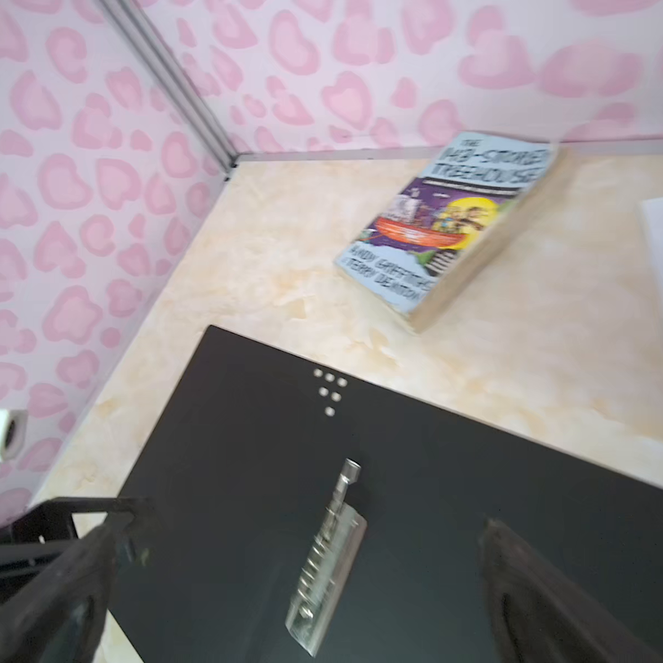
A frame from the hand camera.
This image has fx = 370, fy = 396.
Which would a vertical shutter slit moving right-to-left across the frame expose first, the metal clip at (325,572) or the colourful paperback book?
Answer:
the colourful paperback book
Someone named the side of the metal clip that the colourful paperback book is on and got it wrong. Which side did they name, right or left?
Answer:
left
